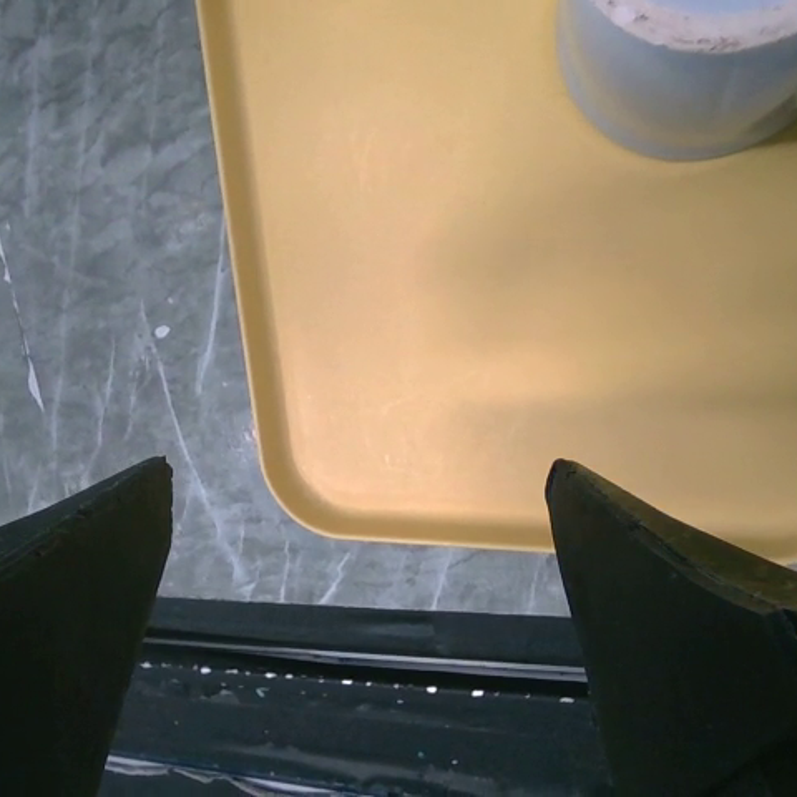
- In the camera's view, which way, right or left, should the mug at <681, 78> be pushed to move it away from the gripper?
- right
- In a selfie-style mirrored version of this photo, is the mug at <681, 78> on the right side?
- no
